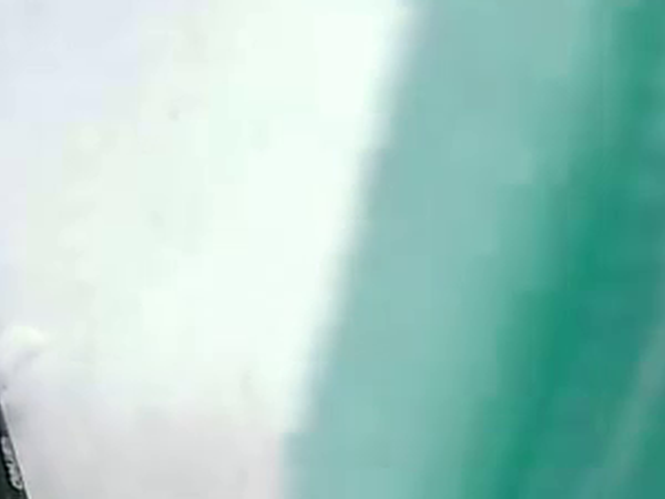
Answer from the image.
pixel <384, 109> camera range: 30 centimeters
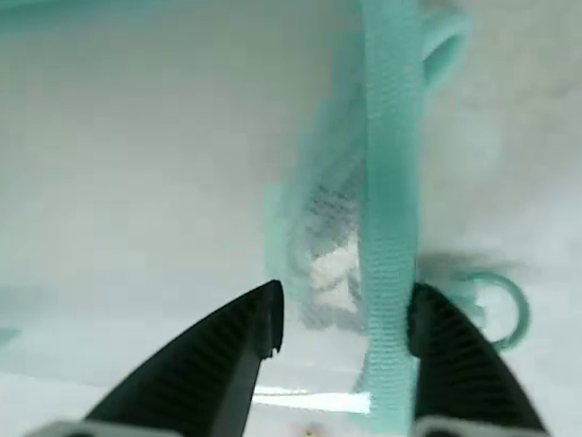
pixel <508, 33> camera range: 12 centimeters
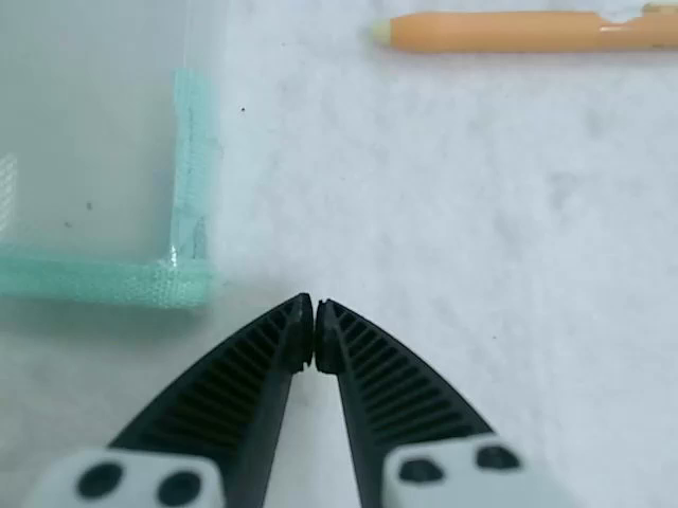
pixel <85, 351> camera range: 16 centimeters
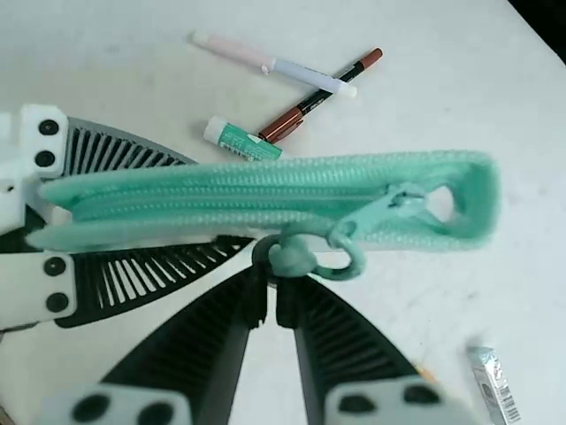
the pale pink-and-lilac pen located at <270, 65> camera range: 33 centimeters
